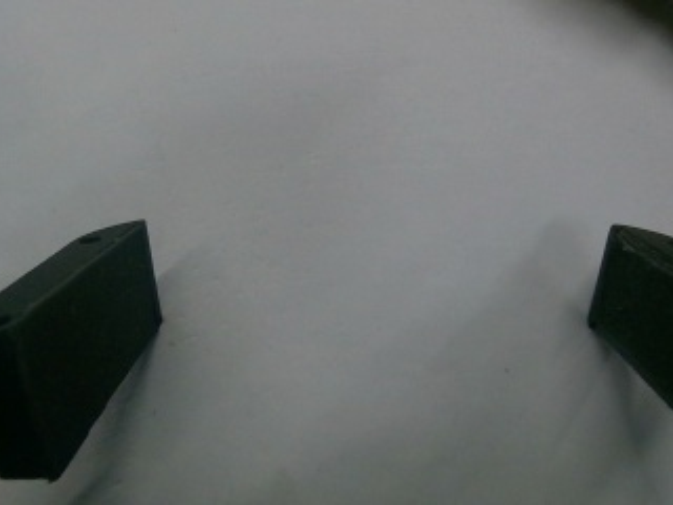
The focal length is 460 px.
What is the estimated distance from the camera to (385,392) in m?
0.09

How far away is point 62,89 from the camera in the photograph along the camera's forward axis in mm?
122

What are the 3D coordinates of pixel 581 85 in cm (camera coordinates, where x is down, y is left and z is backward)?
(-4.7, -6.9, -12.7)

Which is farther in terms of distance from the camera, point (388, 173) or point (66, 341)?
point (388, 173)

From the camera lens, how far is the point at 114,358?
2.93 inches

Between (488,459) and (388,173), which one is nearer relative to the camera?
(488,459)

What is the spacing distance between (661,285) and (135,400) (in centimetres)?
9.5

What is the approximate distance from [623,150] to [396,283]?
0.239 feet

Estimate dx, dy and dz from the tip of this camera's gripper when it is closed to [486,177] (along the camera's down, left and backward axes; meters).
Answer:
(-0.021, -0.026, -0.002)

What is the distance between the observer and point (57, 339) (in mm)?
62

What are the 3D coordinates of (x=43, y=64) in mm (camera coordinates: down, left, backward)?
(-52, 80, -126)

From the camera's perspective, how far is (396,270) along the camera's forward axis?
0.337 feet

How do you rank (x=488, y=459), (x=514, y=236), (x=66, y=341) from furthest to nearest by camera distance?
(x=514, y=236) → (x=488, y=459) → (x=66, y=341)

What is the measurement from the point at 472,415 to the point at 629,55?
11.7 centimetres

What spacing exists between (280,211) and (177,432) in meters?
0.05

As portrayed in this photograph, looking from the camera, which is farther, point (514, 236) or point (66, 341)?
point (514, 236)

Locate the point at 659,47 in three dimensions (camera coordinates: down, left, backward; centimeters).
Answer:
(-6.2, -9.7, -13.4)

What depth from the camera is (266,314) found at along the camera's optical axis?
0.10m

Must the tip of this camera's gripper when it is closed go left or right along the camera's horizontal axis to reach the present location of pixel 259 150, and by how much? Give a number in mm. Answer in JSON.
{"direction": "left", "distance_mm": 31}

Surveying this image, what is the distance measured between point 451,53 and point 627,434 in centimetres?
10.5

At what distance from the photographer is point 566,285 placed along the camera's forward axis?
0.10m

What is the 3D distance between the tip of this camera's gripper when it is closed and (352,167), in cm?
2.5

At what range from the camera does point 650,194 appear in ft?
0.37

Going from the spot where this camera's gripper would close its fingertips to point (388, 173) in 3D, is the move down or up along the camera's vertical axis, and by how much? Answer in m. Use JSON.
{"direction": "up", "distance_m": 0.022}

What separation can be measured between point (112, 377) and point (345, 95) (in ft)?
0.29

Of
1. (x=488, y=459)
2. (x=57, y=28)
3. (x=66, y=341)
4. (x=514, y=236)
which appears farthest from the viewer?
(x=57, y=28)

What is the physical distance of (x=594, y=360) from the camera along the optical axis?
3.74 inches
